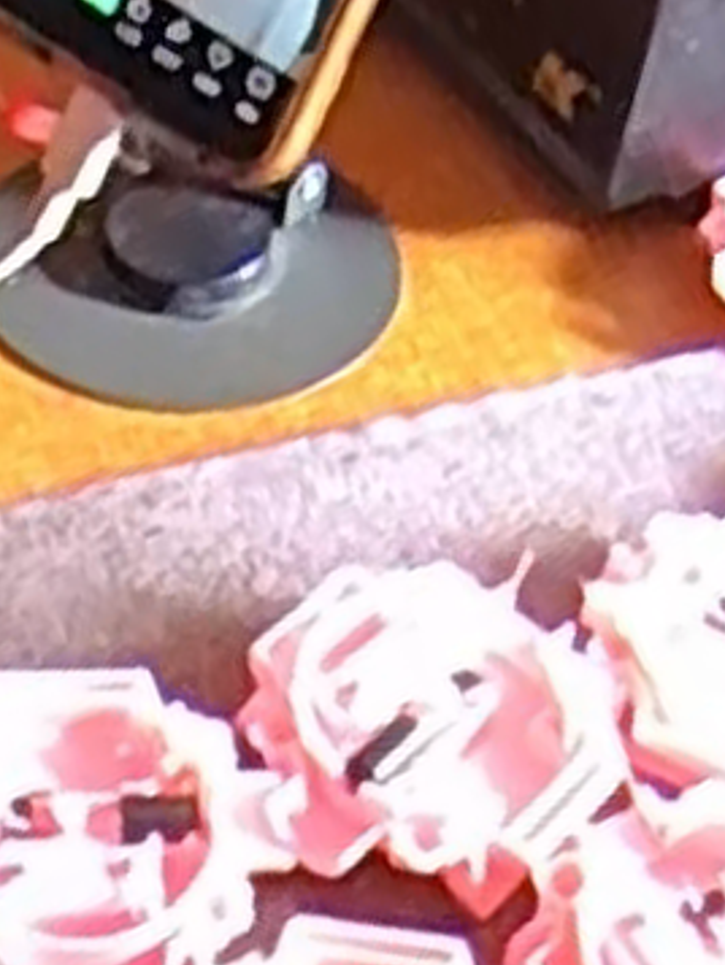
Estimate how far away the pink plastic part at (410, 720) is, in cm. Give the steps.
Edges: (246, 740), (622, 740)
True span: about 5.6 cm
Span in pixels = 622 - 246 = 376 px
Focal length: about 2150 px
Depth = focal length * true span / span in pixels = 2150 * 5.6 / 376 = 32.0 cm
